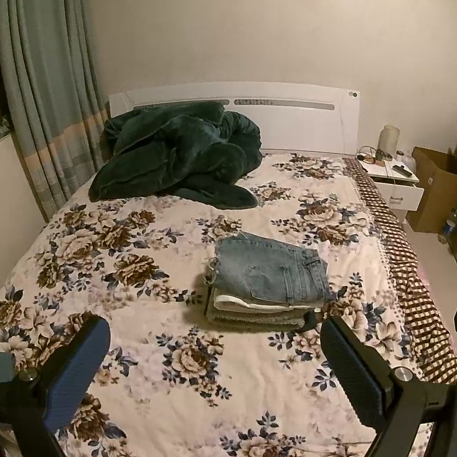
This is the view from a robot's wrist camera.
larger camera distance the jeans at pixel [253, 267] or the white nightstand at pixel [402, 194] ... white nightstand
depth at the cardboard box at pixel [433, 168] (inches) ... 60
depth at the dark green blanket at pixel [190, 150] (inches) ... 50
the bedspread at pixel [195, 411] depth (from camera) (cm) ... 61
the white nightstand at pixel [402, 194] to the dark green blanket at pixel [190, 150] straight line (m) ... 1.52
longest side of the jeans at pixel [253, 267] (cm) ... 33
